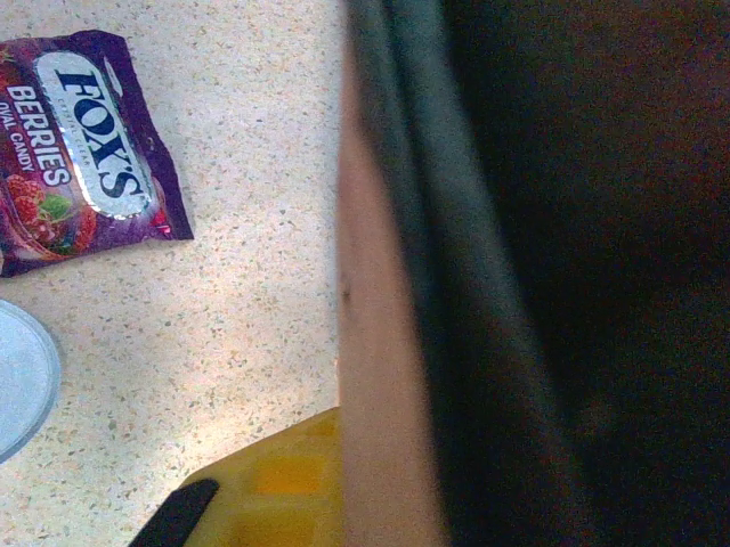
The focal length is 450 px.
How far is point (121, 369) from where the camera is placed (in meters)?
0.254

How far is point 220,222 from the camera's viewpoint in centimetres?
29.8

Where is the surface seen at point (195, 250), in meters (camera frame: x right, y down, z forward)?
(-0.109, -0.015, 0.286)

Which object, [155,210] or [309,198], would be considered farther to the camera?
[309,198]

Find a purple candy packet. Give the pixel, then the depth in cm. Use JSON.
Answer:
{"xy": [80, 148], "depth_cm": 23.1}

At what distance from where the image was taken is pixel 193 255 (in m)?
0.285

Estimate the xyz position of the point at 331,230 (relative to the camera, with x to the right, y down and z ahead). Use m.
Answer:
(-0.026, -0.032, 0.341)

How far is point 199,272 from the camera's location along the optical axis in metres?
0.285

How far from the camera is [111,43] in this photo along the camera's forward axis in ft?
0.885

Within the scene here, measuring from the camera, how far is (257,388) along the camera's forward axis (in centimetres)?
29.3

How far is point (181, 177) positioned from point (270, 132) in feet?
0.248

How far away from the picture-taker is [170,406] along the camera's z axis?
0.264 metres

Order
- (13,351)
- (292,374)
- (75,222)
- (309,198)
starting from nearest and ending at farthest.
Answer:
1. (13,351)
2. (75,222)
3. (292,374)
4. (309,198)

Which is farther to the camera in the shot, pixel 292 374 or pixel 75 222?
pixel 292 374

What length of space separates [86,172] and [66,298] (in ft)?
0.233

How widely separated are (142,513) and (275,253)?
0.575 feet

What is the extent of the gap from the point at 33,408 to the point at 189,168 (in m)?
0.168

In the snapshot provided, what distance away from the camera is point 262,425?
0.953 ft
